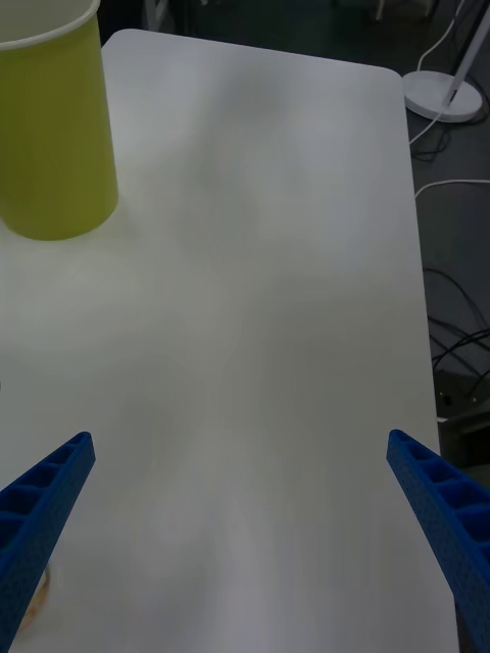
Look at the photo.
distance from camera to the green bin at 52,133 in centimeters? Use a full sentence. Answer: The green bin at 52,133 appears at a camera distance of 40 cm.
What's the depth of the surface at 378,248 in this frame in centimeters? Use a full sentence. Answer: The depth of the surface at 378,248 is 53 cm.
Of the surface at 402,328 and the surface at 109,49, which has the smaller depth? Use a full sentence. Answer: Of the two, the surface at 402,328 and the surface at 109,49, the one nearest the camera is the surface at 402,328.
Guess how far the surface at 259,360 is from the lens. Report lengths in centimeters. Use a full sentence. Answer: Looking through the camera, the surface at 259,360 is about 43 cm away.
